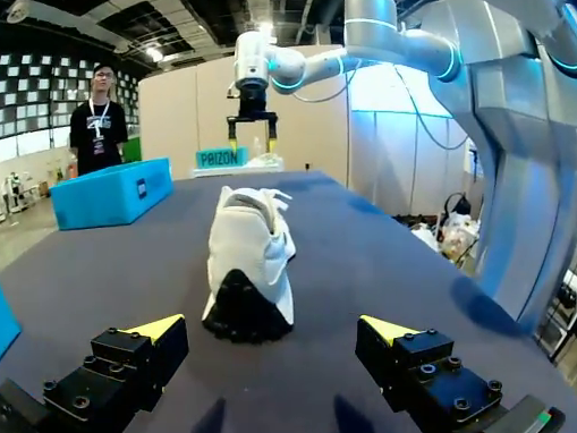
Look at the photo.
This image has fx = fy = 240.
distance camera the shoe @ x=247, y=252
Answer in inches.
7.5 in.
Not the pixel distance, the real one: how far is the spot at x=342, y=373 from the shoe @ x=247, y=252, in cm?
13.2 cm.
